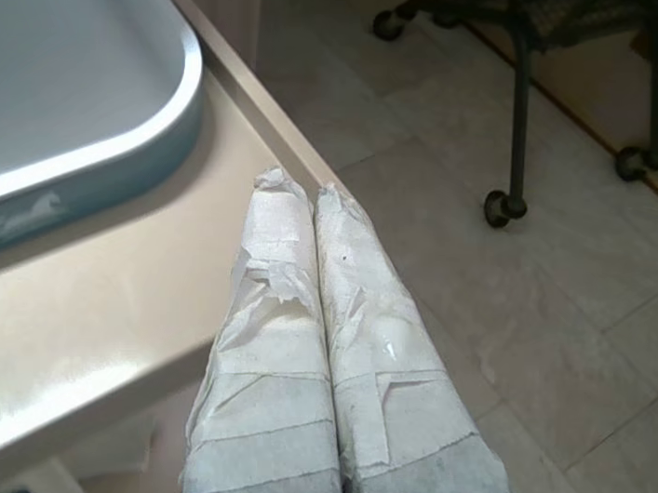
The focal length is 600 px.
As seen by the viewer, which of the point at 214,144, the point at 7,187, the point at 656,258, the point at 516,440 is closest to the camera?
the point at 7,187

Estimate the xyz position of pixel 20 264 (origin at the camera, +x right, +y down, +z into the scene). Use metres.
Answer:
(-0.211, 0.012, 0.391)

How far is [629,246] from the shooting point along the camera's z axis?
1706 mm

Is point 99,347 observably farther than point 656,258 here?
No

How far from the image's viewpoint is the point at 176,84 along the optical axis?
469 mm

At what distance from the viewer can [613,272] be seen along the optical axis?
1.652 m

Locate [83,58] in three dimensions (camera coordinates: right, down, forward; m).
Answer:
(-0.213, -0.164, 0.503)

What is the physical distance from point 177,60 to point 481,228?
129.2 cm

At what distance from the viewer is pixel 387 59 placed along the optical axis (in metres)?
1.945

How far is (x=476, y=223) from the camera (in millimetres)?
1653

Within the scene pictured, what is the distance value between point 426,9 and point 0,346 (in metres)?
1.685

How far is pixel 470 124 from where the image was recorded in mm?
1848

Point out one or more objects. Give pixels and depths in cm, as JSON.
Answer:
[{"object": "tray", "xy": [182, 96], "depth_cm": 42.7}]

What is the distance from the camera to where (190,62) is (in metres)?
0.447

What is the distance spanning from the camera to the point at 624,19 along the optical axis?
56.00 inches

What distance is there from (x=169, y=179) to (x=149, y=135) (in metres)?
0.054

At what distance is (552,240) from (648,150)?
38.2 centimetres

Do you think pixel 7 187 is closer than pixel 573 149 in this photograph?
Yes
